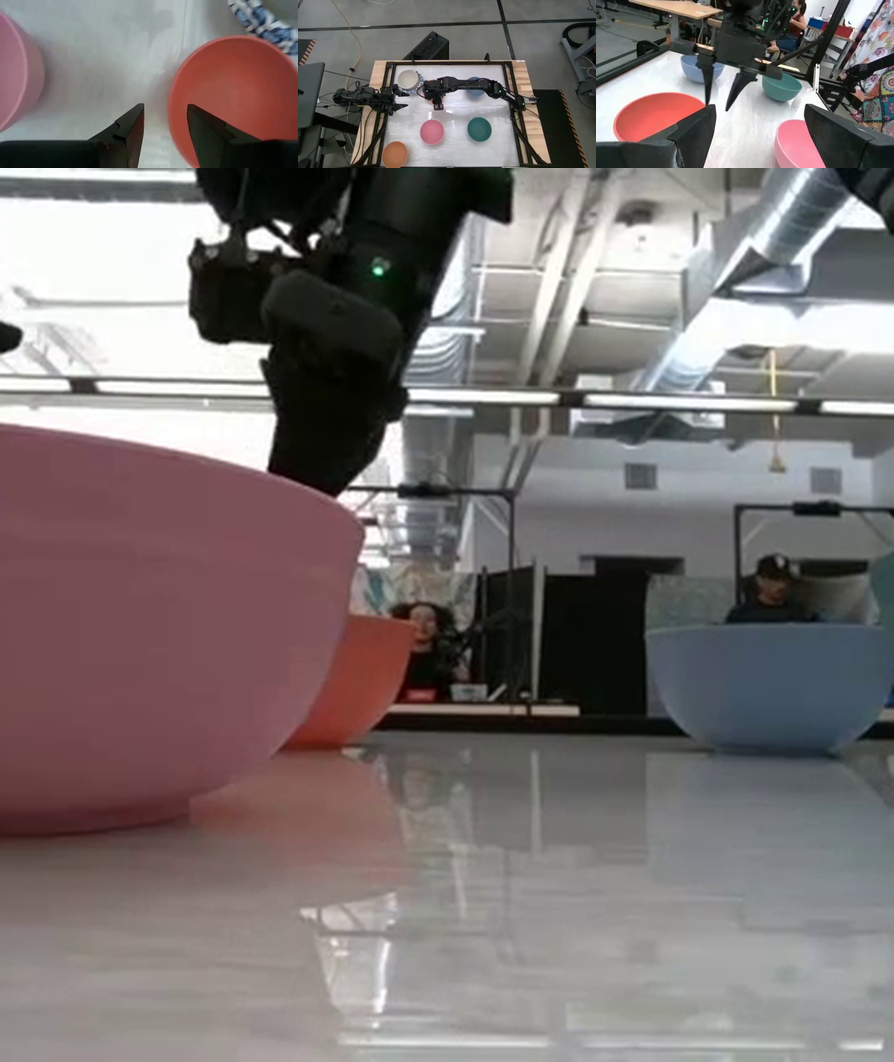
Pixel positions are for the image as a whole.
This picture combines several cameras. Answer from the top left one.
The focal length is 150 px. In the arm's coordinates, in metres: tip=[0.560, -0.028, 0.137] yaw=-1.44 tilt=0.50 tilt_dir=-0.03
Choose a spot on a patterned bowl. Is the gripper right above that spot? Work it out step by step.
Patterned bowl: at (260, 18)
Where the gripper would land: (149, 106)
Offset right in the image ≈ 0.144 m
Offset up in the image ≈ 0.117 m
Image right, in the arm's axes = (cos(yaw), sin(yaw)) = (cos(-1.44), sin(-1.44)) = (0.130, -0.991)
Image up, in the arm's axes = (-sin(yaw), cos(yaw)) = (0.991, 0.130)
Move = offset right × image right + offset up × image up = 0.144 × (0.130, -0.991) + 0.117 × (0.991, 0.130) = (0.135, -0.127) m
Target = tip + move = (0.560, -0.028) + (0.135, -0.127) = (0.695, -0.155) m
Length of the move = √(0.135² + (-0.127)²) = 0.185 m
Lined up (within 0.02 m)? 0.185 ≥ 0.02, so no
